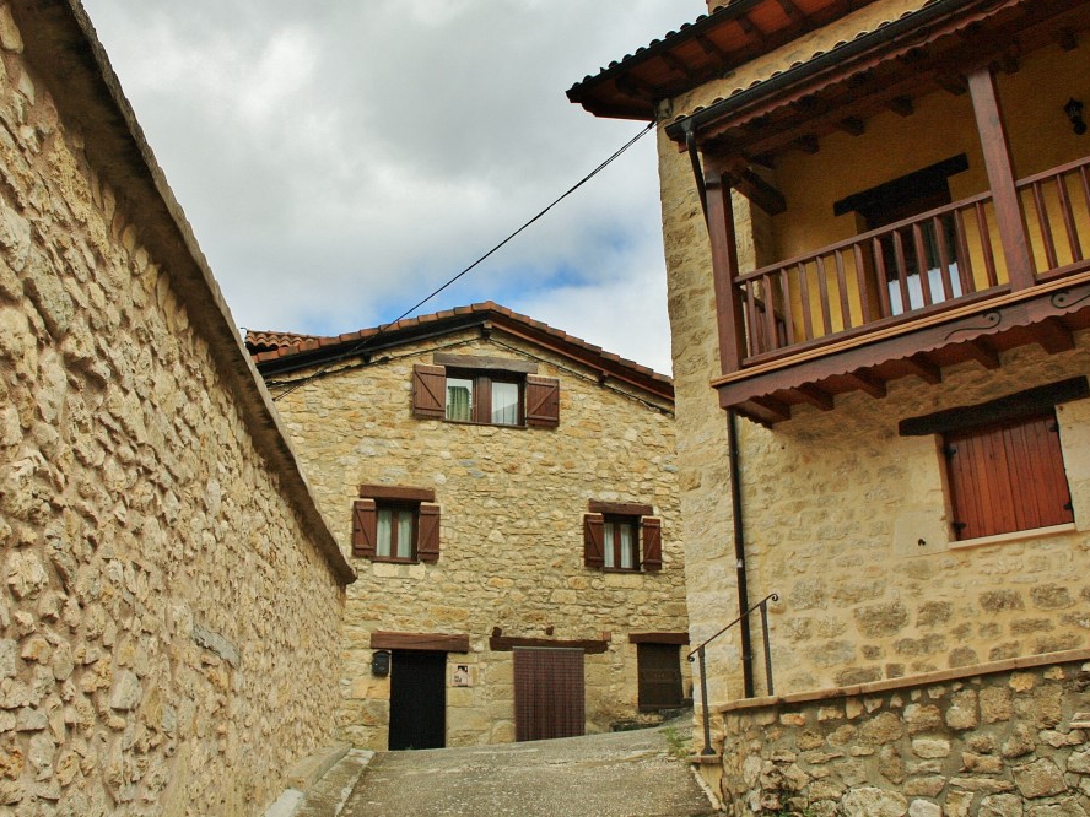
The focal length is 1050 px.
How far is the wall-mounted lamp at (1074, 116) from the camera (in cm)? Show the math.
Edges: (1072, 97), (1078, 135)
Real size ≈ 28.2 cm
Size in pixels = sqrt((1078 - 1072)^2 + (135 - 97)^2) = 38 px
Depth = focal length * real size / size in pixels = 1050 * 28.2 / 38 = 779.2 cm
